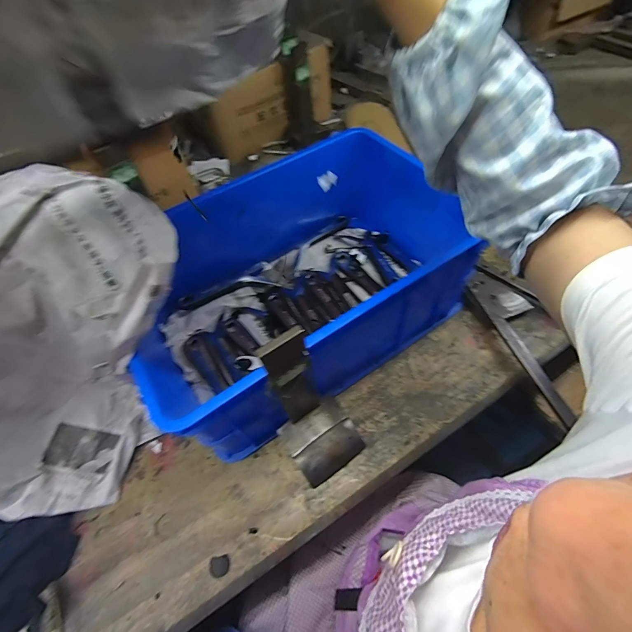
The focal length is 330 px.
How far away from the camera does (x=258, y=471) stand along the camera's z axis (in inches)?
19.20

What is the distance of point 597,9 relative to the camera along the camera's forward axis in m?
1.202

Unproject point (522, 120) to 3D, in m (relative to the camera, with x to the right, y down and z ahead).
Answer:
(0.156, -0.147, 0.247)

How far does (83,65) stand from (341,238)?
0.496m

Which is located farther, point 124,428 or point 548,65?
point 548,65

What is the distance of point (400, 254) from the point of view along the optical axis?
0.658 meters

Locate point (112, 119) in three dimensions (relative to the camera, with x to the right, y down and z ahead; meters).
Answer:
(-0.195, -0.189, 0.315)

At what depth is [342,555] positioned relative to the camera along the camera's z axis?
1.921 ft

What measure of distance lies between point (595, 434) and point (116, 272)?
502 mm

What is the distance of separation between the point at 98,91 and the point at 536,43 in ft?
5.178

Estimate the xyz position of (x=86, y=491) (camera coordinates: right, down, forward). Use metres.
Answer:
(-0.330, 0.252, 0.472)

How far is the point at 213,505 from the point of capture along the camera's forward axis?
1.531ft

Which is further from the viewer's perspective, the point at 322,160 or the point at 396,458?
the point at 322,160

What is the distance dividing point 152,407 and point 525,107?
42.3 centimetres

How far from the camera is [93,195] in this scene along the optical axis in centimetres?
43.2

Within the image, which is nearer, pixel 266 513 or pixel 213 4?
pixel 213 4

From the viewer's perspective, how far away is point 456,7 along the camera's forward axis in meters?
0.203

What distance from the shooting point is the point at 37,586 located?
1.382 feet

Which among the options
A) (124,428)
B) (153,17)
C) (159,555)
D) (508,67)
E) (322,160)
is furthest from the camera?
(322,160)

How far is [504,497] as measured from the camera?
0.849 feet

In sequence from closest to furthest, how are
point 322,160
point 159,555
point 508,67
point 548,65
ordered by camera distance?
point 508,67, point 159,555, point 322,160, point 548,65

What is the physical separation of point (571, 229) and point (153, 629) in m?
0.610

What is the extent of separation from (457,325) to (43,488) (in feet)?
2.268
